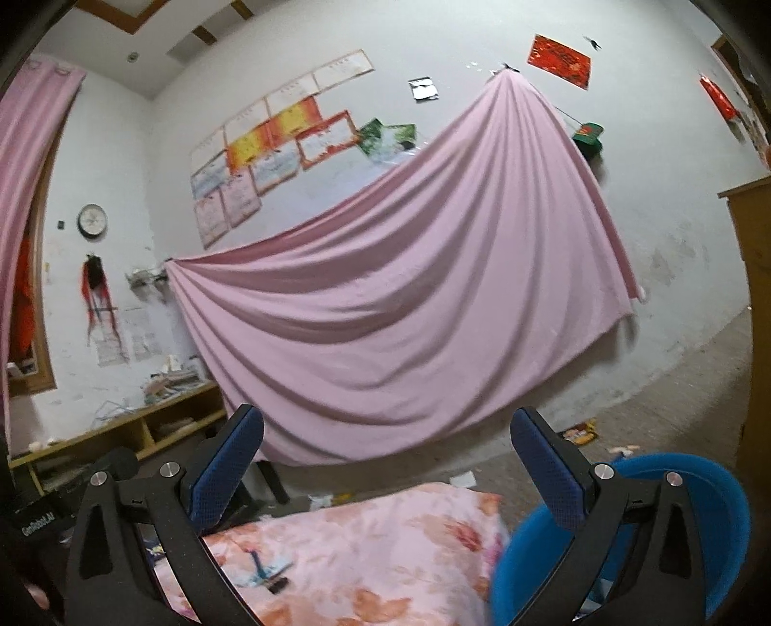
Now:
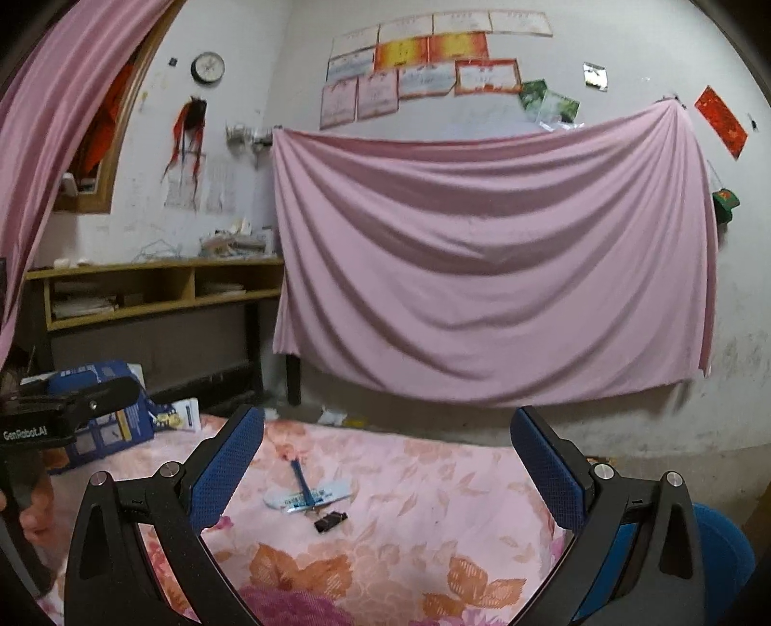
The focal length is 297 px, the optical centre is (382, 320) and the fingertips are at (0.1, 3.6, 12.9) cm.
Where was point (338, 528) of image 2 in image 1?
[286, 588]
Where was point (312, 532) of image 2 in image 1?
[268, 595]
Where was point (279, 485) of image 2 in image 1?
[244, 570]
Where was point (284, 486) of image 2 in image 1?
[248, 570]
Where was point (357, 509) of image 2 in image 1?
[298, 572]
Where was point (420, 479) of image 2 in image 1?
[338, 537]
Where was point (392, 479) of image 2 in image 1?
[319, 543]
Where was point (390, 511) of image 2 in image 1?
[319, 567]
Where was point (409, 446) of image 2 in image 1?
[329, 515]
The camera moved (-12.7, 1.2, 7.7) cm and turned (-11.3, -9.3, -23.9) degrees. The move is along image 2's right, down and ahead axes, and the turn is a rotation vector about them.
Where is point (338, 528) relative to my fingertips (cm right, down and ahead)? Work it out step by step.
Match in image 1: (286, 588)
Lens distortion: too large to triangulate
Depth by eye ≈ 19.5 cm
Right of the camera ≈ -3.6 cm
Down from the camera ≈ 16.8 cm
Offset = (right, down, depth) - fingertips = (-3.6, 16.8, 19.5) - (0.1, 3.6, 12.9) = (-3.7, 13.2, 6.6) cm
Between the fingers? no
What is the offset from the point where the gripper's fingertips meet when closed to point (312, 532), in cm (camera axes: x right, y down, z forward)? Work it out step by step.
Match in image 1: (268, 595)
Lens distortion: too large to triangulate
Depth by eye ≈ 18.4 cm
Right of the camera ≈ -5.5 cm
Down from the camera ≈ 16.6 cm
Offset = (right, down, depth) - fingertips = (-5.5, 16.6, 18.4) - (0.1, 3.6, 12.9) = (-5.6, 13.0, 5.5) cm
Between the fingers? no
